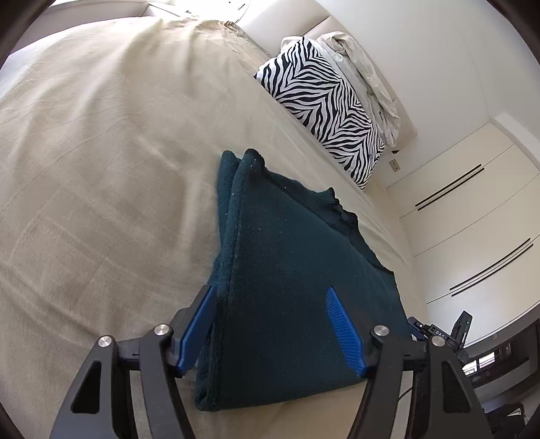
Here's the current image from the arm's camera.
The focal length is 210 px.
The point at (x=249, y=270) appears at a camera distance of 16.1 cm.
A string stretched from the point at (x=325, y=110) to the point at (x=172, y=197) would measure 64.1 cm.
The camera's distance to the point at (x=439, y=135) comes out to 161.3 cm.
